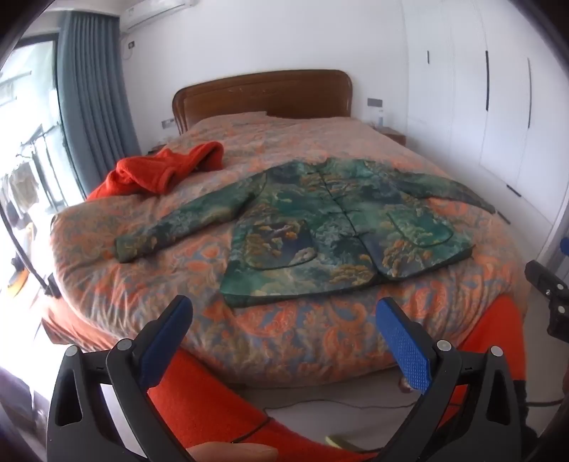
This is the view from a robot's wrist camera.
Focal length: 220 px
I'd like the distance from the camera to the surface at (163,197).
About 70.2 cm.
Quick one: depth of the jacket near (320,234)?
About 44.0 cm.
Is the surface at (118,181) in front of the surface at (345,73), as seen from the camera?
Yes.
